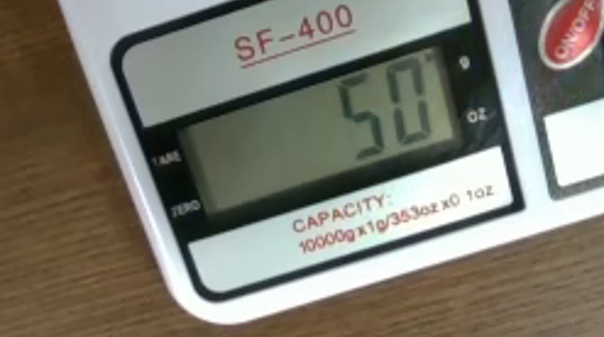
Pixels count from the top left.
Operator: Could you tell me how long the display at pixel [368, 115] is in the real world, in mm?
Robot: I make the display at pixel [368, 115] about 51 mm.
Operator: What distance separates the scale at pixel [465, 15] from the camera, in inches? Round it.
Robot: 6 in.
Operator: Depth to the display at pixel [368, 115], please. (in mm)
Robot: Estimated at 153 mm.
